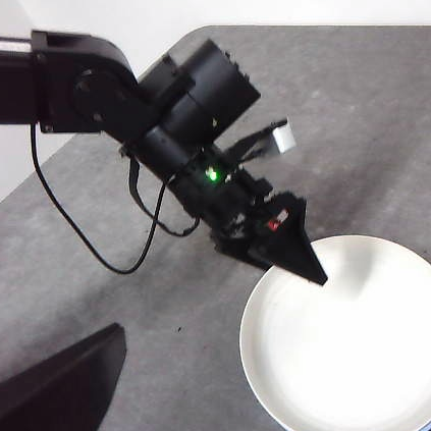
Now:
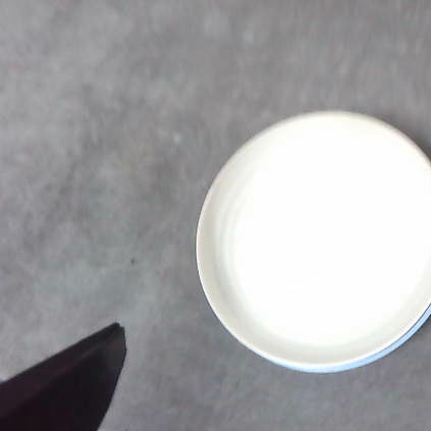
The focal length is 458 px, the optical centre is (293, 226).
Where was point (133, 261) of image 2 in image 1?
[180, 329]
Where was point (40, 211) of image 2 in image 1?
[107, 272]
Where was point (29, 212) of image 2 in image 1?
[96, 271]
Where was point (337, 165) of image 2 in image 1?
[375, 281]
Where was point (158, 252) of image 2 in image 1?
[204, 325]
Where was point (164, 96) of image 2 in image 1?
hidden
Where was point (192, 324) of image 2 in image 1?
[220, 394]
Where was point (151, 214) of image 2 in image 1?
[205, 292]
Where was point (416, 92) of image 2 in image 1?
out of view
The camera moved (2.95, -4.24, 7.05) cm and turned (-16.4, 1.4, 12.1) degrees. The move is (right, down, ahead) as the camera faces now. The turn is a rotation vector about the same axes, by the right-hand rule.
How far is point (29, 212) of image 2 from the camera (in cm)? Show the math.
Match in image 1: (96, 271)
Lens distortion: small
With the camera's turn undone = (96, 271) rotated by (16.4, -1.4, -12.1) degrees = (83, 182)
Shift in x = 83 - 29 = 54 px
Pixels from centre = 83 - 293 = -210 px
Depth = (focal length * move right - pixels from centre * move ahead) / shift = (458 * 2.95 - (-210) * 7.05) / 54 = (1351.1 - (-1480.5)) / 54 = 2831.6 / 54 = 52.4 cm
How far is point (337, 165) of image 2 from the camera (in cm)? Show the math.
Match in image 1: (375, 281)
Lens distortion: small
With the camera's turn undone = (375, 281) rotated by (16.4, -1.4, -12.1) degrees = (360, 132)
Shift in y = 132 - 165 = -33 px
Pixels from centre = 132 - 226 = -94 px
Depth = (focal length * move down - pixels from centre * move ahead) / shift = (458 * (-4.24) - (-94) * 7.05) / (-33) = (-1941.92 - (-662.7)) / (-33) = -1279.22 / (-33) = 38.8 cm
